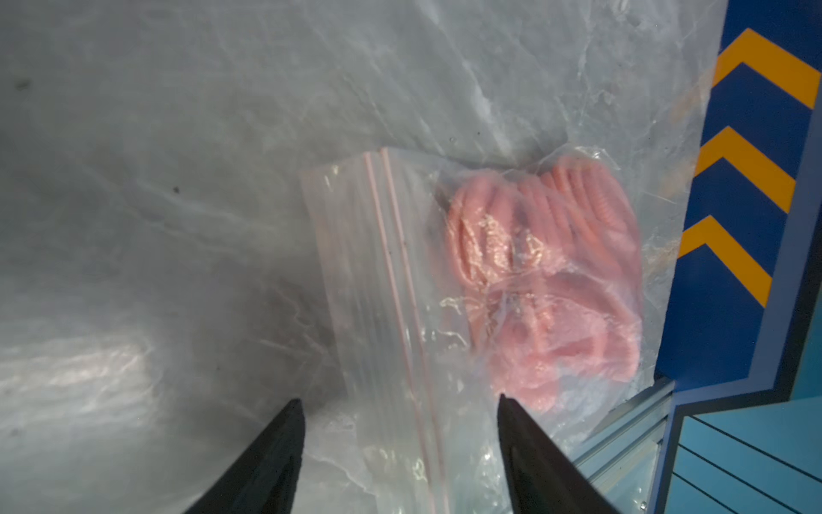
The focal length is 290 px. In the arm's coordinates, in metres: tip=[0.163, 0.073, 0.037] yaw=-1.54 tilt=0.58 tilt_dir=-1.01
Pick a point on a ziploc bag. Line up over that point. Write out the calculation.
Ziploc bag: pixel (483, 270)
Going straight down, the gripper lands at: (368, 367)
Error right in the image: about 0.031 m
Error up in the image: about 0.043 m
Image right, in the arm's axes = (cos(yaw), sin(yaw)) = (cos(-1.54), sin(-1.54)) = (0.031, -1.000)
Image up, in the arm's axes = (-sin(yaw), cos(yaw)) = (1.000, 0.031)
Move = error right * image right + error up * image up = 0.031 * (0.031, -1.000) + 0.043 * (1.000, 0.031) = (0.044, -0.030) m
Goal = tip + move = (0.163, 0.073) + (0.044, -0.030) = (0.207, 0.043) m
Length of the move = sqrt(0.044^2 + (-0.030)^2) = 0.053 m
Lined up before the move (within 0.02 m)? 0.053 >= 0.02, so no
